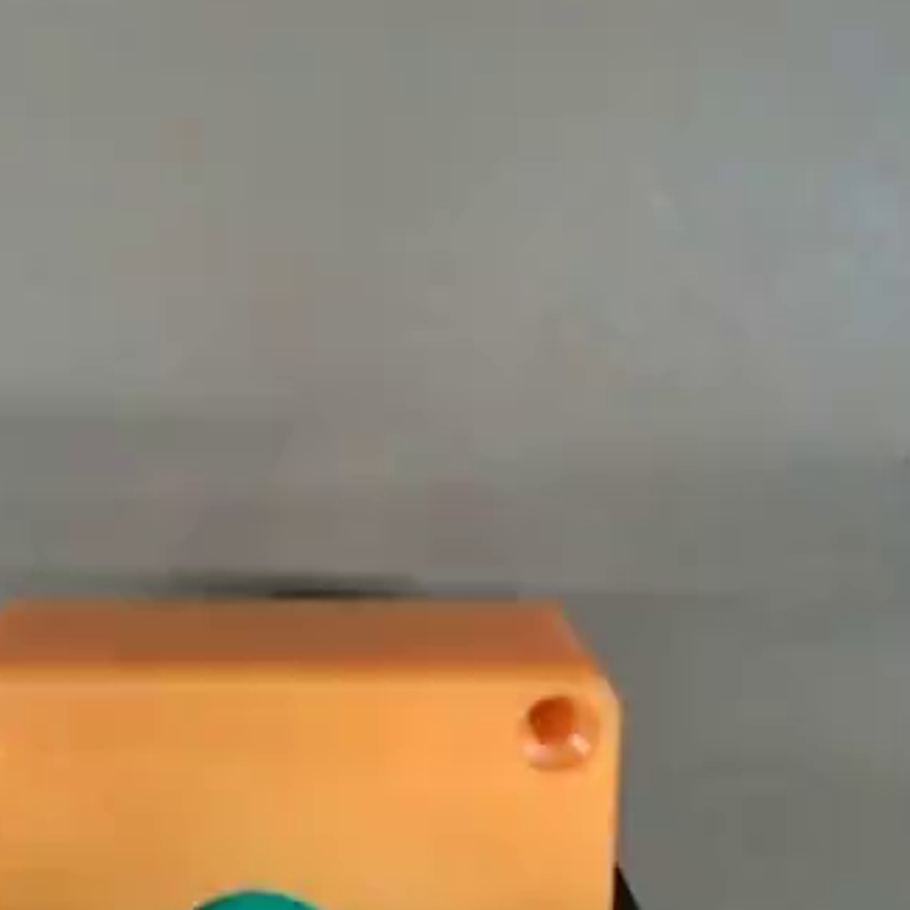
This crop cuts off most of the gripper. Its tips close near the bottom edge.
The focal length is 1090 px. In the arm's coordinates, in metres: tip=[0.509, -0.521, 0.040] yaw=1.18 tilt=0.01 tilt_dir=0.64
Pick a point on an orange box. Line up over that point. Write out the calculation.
Orange box: at (256, 802)
Where the gripper would land: (286, 888)
Gap right in the image ~ -0.001 m
Gap up in the image ~ 0.028 m
Image right, in the arm's axes = (cos(yaw), sin(yaw)) = (cos(1.18), sin(1.18)) = (0.381, 0.925)
Image up, in the arm's axes = (-sin(yaw), cos(yaw)) = (-0.925, 0.381)
Move = gap right * image right + gap up * image up = -0.001 * (0.381, 0.925) + 0.028 * (-0.925, 0.381) = (-0.026, 0.010) m
New position = tip + move = (0.509, -0.521) + (-0.026, 0.010) = (0.483, -0.511) m
Length of the move = sqrt((-0.026)**2 + 0.010**2) = 0.028 m
Lined up before moving (within 0.02 m)? 0.028 >= 0.02, so no
